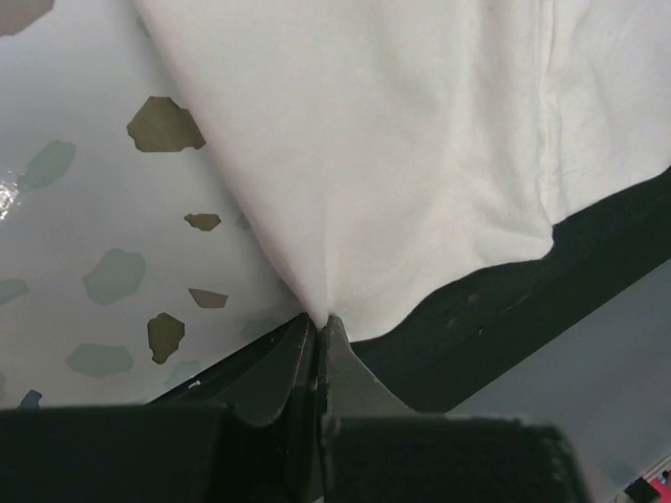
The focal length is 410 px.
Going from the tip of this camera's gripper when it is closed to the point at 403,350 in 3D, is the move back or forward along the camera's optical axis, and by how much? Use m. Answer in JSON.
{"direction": "forward", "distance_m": 0.038}

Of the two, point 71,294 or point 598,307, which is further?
point 598,307

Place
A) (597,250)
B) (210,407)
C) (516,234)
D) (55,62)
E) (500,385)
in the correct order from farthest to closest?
(500,385), (597,250), (516,234), (55,62), (210,407)

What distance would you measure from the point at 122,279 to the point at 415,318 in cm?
11.7

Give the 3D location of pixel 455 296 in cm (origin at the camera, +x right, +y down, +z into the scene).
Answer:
(5.1, 1.9, 18.5)

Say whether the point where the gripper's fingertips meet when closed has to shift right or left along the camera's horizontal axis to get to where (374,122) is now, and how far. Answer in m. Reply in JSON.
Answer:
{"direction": "right", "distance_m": 0.018}

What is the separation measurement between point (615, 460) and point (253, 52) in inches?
19.69

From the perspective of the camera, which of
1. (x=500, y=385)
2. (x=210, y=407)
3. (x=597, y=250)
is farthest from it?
(x=500, y=385)

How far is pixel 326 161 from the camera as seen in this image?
12.7 centimetres

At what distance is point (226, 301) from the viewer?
0.140 metres

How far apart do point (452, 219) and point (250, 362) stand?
0.095 m

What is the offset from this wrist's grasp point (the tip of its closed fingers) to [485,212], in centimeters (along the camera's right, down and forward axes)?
(6.3, -4.1, 0.9)

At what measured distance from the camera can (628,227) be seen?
0.728 ft

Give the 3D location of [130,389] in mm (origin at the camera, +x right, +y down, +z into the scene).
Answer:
(-73, 46, 139)

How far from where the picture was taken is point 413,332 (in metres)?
0.184

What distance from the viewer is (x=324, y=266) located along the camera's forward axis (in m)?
0.141

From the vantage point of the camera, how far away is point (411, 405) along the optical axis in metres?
0.207

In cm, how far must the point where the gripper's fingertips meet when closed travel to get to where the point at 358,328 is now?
1.6

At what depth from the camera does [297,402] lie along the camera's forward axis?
0.073m

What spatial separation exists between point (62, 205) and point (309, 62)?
0.076 m

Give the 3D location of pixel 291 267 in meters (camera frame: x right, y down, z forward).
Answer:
(-0.017, 0.004, 0.135)

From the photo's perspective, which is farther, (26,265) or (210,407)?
(26,265)

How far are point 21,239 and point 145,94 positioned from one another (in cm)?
4.9

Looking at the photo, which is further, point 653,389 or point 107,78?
point 653,389

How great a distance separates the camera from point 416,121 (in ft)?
0.438

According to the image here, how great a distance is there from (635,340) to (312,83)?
0.311 meters

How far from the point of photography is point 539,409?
284 millimetres
